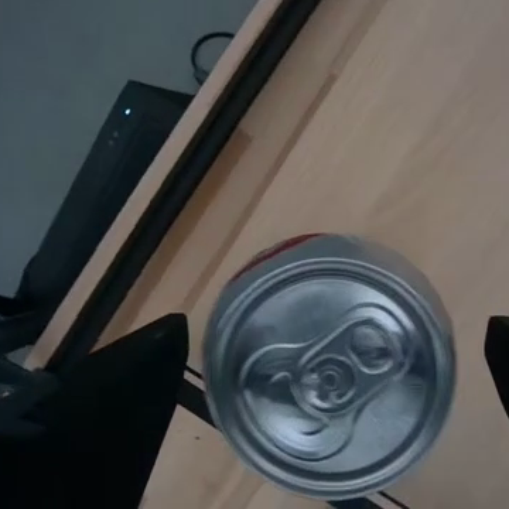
| the silver canned beverage @ (330, 347) depth estimate (m) | 0.10 |
